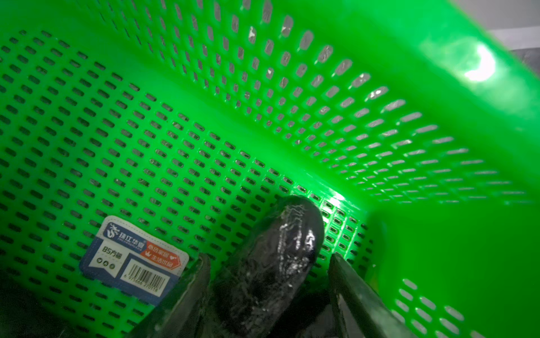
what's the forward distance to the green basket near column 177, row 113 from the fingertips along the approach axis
~0.06 m
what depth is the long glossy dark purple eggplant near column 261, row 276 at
~0.09 m
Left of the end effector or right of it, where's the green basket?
Left
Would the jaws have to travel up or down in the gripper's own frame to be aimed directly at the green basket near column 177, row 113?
Up
